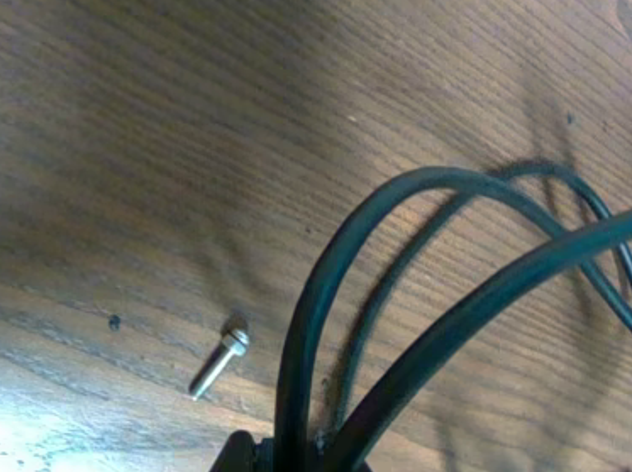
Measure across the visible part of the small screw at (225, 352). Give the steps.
Actual size ≈ 2.1 cm
Opposite edges: (190, 388), (244, 334)
Apparent size = √((244 − 190)² + (388 − 334)²) = 76 px
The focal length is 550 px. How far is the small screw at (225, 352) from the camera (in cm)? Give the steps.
Distance = focal length × actual size ÷ apparent size = 550 × 2.1 ÷ 76 = 15.2 cm
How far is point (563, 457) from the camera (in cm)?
22.3
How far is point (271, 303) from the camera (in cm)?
15.9
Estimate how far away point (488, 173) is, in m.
0.187
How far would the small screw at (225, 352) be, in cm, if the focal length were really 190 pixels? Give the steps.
Distance = focal length × actual size ÷ apparent size = 190 × 2.1 ÷ 76 = 5.2 cm
